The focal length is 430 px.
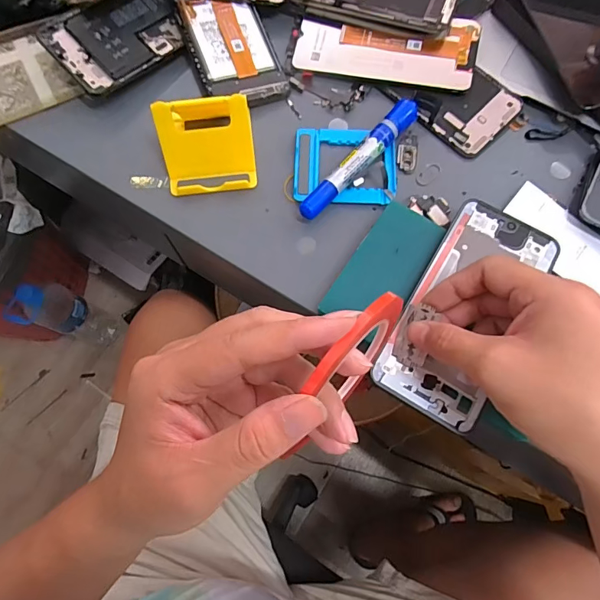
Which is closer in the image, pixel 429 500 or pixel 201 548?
pixel 201 548

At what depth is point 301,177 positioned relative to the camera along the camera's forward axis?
0.355 metres

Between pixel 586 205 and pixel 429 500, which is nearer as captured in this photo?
pixel 586 205

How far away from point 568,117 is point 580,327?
257mm

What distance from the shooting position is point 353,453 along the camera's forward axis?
97.7cm

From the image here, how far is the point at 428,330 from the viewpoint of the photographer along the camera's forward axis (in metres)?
0.273

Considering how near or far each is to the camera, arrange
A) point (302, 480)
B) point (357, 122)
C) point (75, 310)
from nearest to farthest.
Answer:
point (357, 122), point (75, 310), point (302, 480)

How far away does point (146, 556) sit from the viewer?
0.448 metres

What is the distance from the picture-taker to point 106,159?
37.6 cm

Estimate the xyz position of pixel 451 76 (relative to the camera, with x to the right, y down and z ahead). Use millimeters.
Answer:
(130, -192, 372)

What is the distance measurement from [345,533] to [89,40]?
944 millimetres

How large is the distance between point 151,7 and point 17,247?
0.551 meters

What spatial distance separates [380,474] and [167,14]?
92.0 centimetres

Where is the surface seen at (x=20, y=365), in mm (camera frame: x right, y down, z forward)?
(-665, 156, 1030)

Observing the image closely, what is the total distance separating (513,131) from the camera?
1.225 ft

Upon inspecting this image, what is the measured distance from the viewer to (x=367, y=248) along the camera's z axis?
1.071ft

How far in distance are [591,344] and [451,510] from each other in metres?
0.839

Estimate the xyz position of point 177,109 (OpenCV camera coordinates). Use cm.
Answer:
(-9.2, -14.3, 32.5)

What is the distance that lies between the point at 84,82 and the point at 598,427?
426mm

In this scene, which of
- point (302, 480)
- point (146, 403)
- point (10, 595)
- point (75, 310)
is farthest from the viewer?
point (302, 480)

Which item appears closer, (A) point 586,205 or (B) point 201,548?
(A) point 586,205

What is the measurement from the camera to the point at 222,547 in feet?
1.572

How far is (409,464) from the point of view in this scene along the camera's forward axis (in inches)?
38.56
